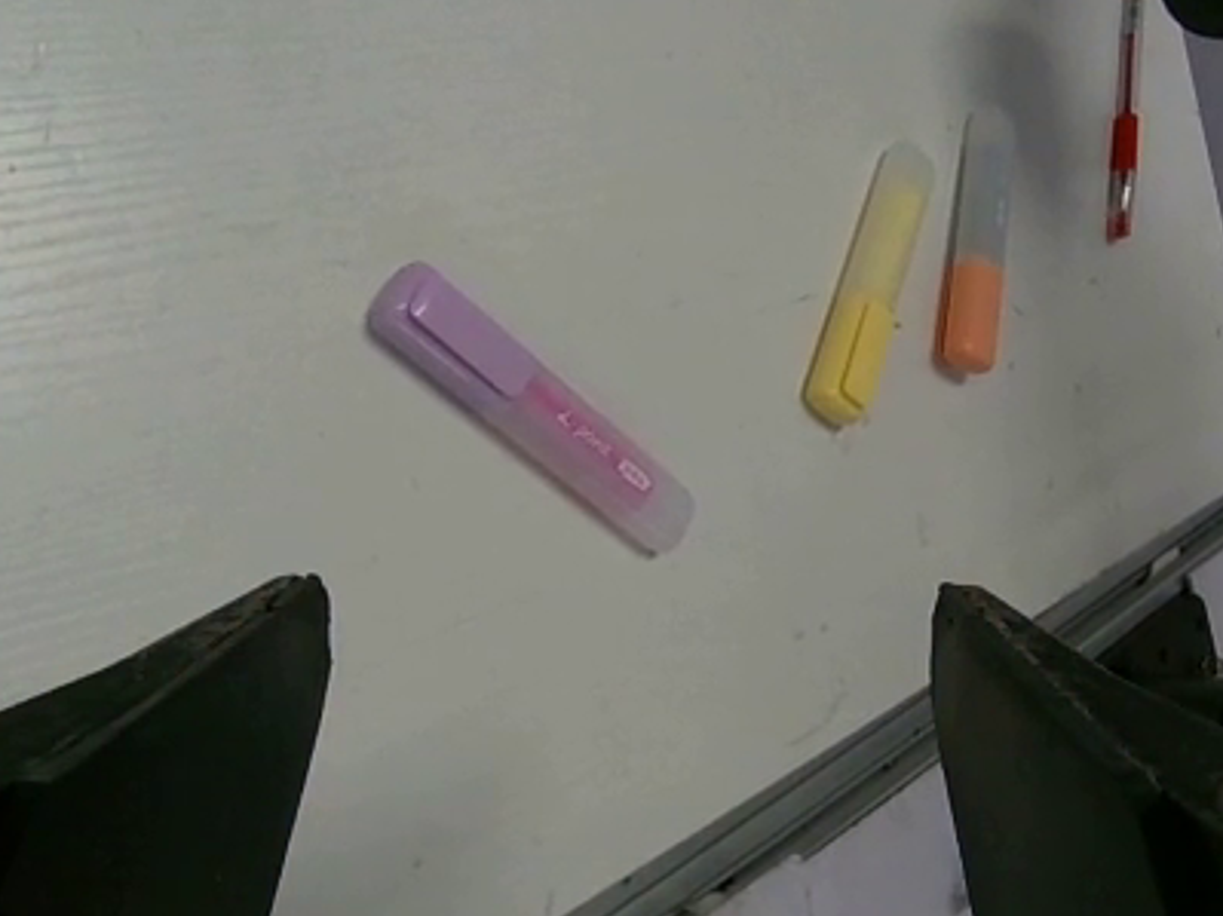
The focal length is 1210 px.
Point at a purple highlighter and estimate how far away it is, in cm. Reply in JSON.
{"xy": [528, 408], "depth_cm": 33.8}
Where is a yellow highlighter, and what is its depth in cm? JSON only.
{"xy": [865, 286], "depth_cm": 44.2}
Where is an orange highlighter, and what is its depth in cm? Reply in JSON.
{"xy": [973, 243], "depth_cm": 48.6}
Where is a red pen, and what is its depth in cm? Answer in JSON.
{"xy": [1126, 111], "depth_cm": 58.8}
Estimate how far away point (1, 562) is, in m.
0.26
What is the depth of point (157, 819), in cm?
10.2
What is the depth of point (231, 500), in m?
0.30
